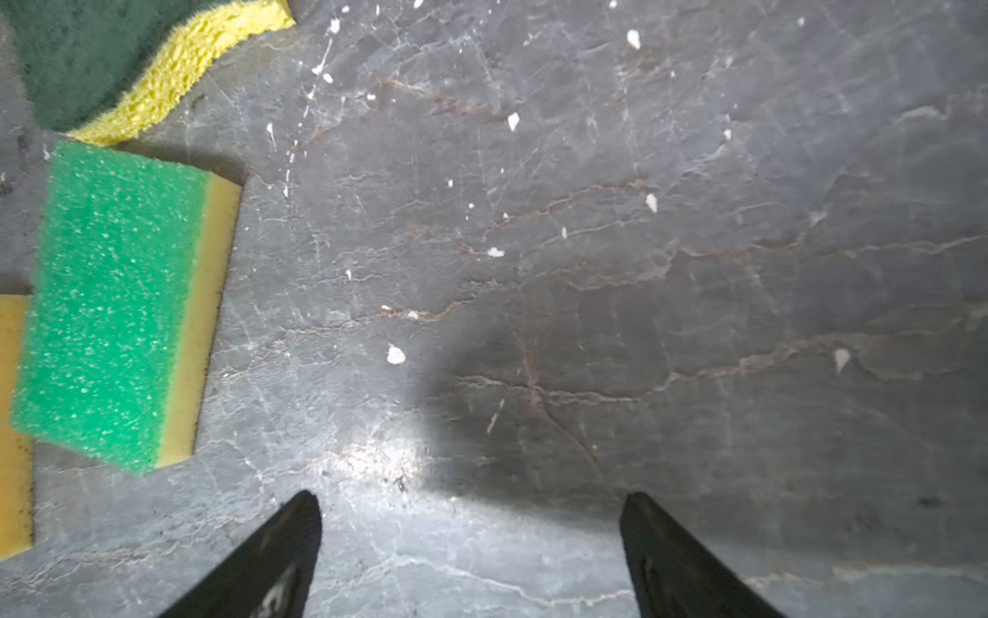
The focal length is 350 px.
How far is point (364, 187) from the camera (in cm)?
14.3
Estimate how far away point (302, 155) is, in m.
0.147
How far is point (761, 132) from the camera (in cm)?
12.1
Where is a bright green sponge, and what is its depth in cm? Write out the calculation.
Position in the image: (139, 224)
Opposite edges: (92, 456), (149, 159)
Size in pixels = √((149 - 92)² + (456 - 159)²) = 302 px
Actual size ≈ 11.3 cm
Depth = focal length × actual size / size in pixels = 350 × 11.3 / 302 = 13.1 cm
